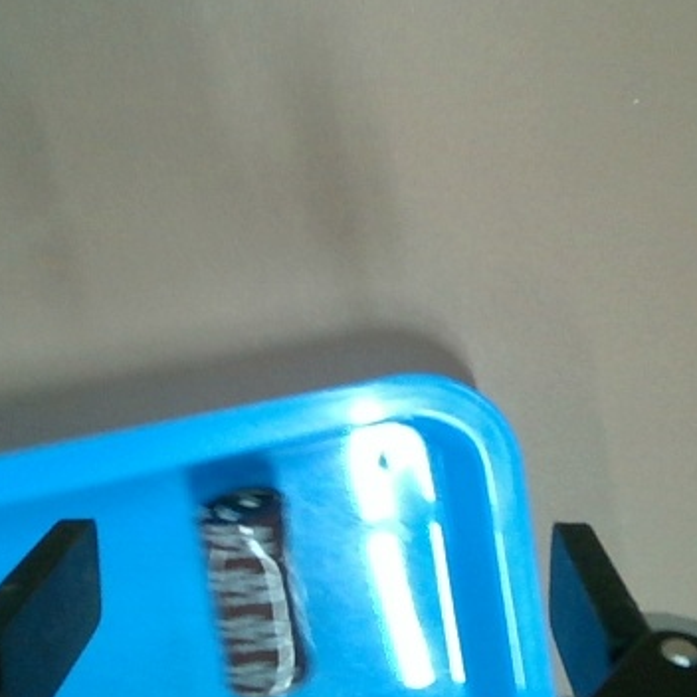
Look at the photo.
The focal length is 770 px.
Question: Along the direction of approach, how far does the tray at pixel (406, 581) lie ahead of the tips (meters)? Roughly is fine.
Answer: That'd be 0.11 m.

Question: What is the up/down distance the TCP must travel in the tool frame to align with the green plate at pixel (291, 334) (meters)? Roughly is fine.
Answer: I can't see the green plate here.

